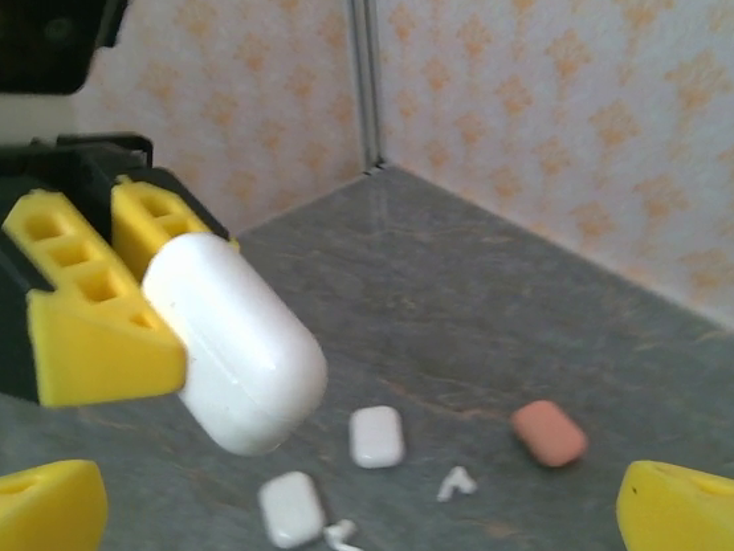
true distance the held case seen at (237, 346) to the coral-pink case seen at (547, 431): 0.387m.
the held case seen at (237, 346) estimated length: 0.058m.
true width of the coral-pink case seen at (547, 431): 0.061m.
depth to the coral-pink case seen at (547, 431): 0.446m.
width of the held case seen at (237, 346) in scene: 0.033m.
